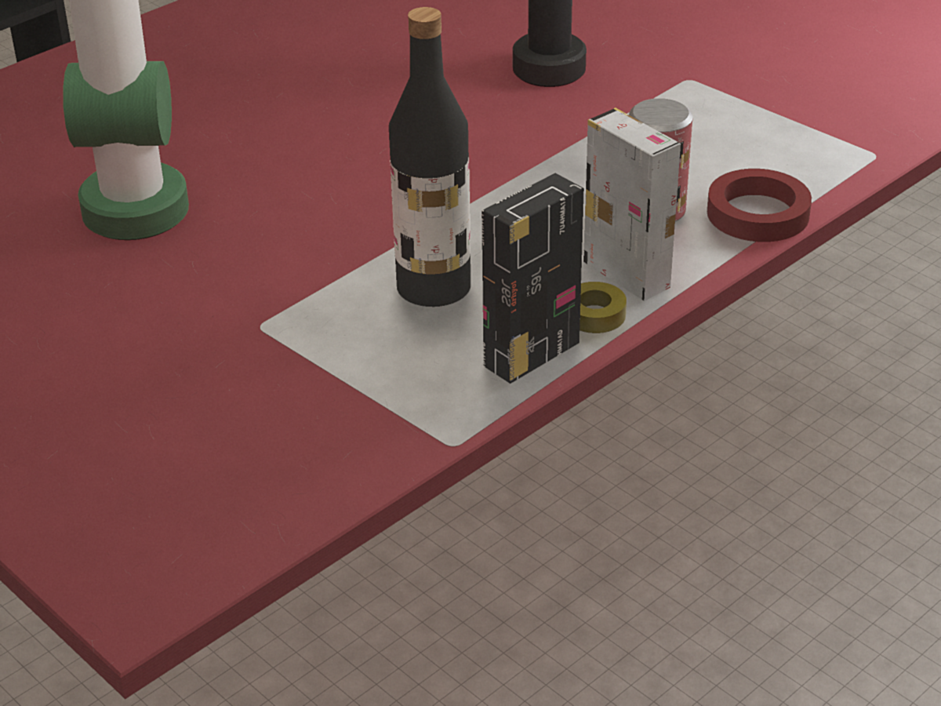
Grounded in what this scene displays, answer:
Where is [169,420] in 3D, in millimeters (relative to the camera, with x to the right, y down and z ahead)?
(-277, 62, 1555)

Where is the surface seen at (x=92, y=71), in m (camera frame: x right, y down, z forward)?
(-0.381, -0.284, 1.703)

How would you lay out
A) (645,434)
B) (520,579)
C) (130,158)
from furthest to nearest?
(645,434) > (520,579) > (130,158)

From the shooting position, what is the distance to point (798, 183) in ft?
5.968

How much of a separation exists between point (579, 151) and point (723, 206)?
0.215m

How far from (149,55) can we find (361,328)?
2.158 feet

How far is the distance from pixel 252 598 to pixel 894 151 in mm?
952

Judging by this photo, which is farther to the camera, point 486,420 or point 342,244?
point 342,244

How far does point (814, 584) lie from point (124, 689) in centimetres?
154.1

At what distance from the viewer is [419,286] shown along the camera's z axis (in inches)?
65.99

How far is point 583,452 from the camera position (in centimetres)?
288.5

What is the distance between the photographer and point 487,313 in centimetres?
156.5

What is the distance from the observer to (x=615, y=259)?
170.1 cm

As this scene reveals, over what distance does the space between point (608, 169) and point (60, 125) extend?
2.340 ft

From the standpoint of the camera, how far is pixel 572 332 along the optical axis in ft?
5.314

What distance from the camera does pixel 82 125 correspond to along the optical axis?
5.647 feet

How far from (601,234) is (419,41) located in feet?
0.963

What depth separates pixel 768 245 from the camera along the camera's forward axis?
1.770 metres

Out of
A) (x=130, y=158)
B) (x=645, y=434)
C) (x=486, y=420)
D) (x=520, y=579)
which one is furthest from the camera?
(x=645, y=434)

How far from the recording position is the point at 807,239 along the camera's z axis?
1788 mm

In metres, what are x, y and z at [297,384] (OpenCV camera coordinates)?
(-0.163, 0.030, 1.594)

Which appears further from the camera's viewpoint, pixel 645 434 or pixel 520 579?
pixel 645 434

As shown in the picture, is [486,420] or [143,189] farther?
[143,189]
